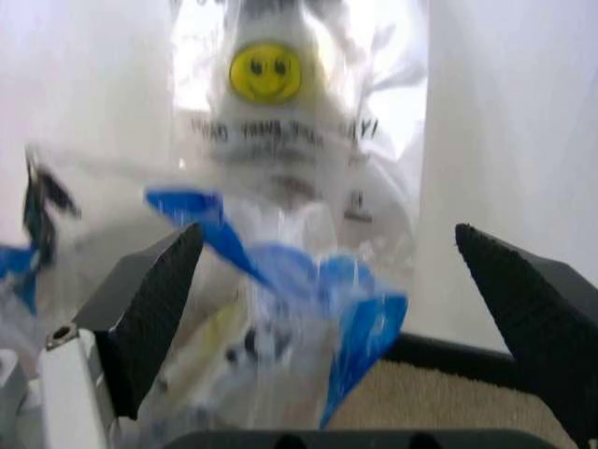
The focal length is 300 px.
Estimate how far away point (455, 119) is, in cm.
40.3
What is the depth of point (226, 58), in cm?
39.4
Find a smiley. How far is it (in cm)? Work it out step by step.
Position in the image: (264, 75)
Edges: (230, 73), (301, 73)
Apparent size = 301 − 230 = 71 px
Physical size ≈ 9.3 cm
Distance from the camera = focal length × physical size / apparent size = 300 × 9.3 / 71 = 39.3 cm
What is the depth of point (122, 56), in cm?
50.5
